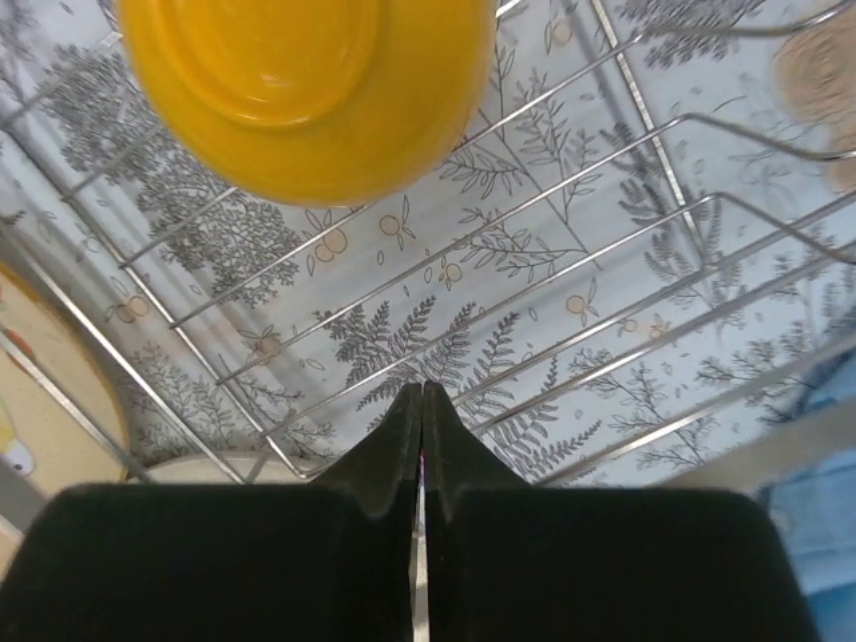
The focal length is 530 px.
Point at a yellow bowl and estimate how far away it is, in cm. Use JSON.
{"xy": [308, 80], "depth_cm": 12.1}
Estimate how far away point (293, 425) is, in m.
0.26
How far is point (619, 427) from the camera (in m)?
0.26
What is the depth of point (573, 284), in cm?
22.9
